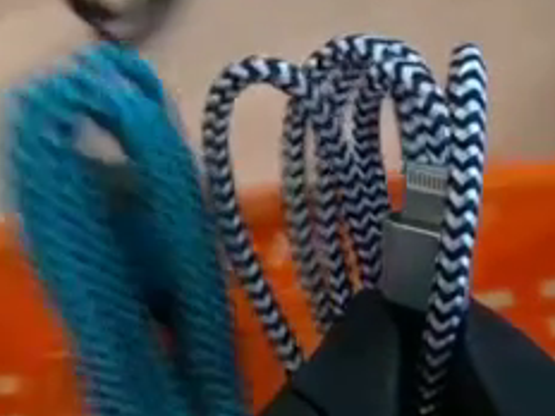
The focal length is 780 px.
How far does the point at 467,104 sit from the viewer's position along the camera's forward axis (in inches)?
3.43

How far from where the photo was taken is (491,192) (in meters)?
0.12

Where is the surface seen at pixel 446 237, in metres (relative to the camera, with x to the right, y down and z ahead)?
(0.020, 0.003, 0.088)

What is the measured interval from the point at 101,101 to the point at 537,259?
7.8 centimetres

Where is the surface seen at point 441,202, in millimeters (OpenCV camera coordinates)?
(19, -1, 89)

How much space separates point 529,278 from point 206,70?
8.2cm

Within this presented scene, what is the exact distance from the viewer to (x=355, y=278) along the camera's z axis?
10.5 centimetres

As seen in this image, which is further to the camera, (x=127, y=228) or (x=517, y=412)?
(x=127, y=228)

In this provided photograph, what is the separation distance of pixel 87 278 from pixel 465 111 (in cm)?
5.9

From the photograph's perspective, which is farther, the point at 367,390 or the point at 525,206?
the point at 525,206

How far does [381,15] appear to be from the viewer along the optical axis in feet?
0.60

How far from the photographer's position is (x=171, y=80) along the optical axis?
6.68 inches

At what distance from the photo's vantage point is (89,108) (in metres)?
0.11

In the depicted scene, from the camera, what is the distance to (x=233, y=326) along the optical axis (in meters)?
0.12

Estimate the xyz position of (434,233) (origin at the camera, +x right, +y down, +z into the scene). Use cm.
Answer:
(1.9, 0.3, 9.0)

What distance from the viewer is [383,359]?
0.08m

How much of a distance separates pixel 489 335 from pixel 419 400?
12 mm

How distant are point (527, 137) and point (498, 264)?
58 millimetres

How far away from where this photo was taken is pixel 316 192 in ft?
0.35

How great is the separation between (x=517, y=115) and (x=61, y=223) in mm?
118
